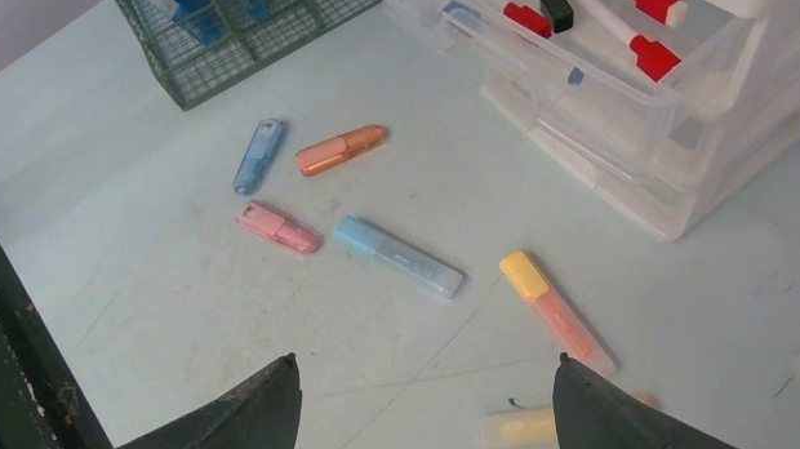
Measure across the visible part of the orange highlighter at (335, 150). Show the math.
True span ≈ 8.5 cm
Endpoints: (298, 166), (384, 131)
Span in pixels = √((384 - 298)² + (166 - 131)²) = 93 px
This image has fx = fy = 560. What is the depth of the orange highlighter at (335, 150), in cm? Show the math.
Depth = focal length · true span / span in pixels = 560 · 8.5 / 93 = 51.2 cm
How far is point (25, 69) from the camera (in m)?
0.677
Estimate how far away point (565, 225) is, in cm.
44.6
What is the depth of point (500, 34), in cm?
34.4
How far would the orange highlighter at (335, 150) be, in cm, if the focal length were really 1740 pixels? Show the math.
Depth = focal length · true span / span in pixels = 1740 · 8.5 / 93 = 159.0 cm
